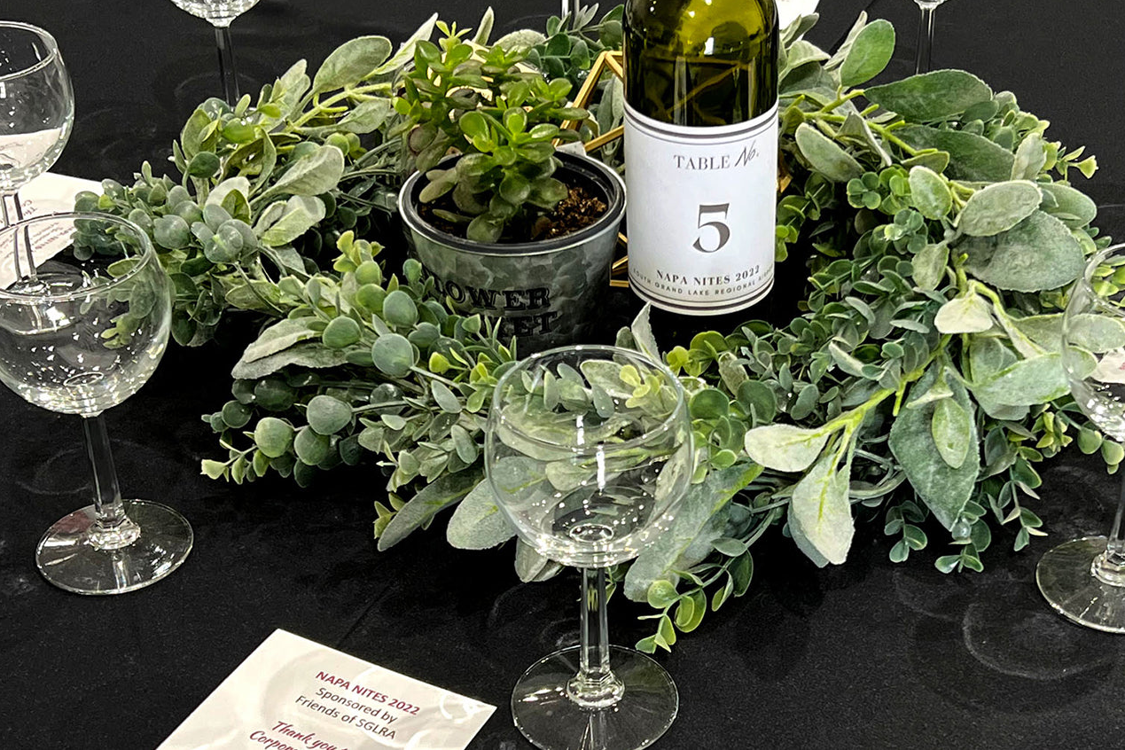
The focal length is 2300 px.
gripper aperture needed for the wine bottle label at (701, 211)?
8.0 cm
What is the true length of the greenery wreath at (765, 400), not its size in pixels?
46.0 cm
Can you estimate how long the wine glass foot at (119, 563) is?
6.8 cm
Before I do anything, I need to know how wide the artificial eucalyptus leaf at (928, 457) is.
3.3 cm
More than 7 cm wide: is that true of the dark metal planter pot at (528, 271)? Reply YES or NO.
YES
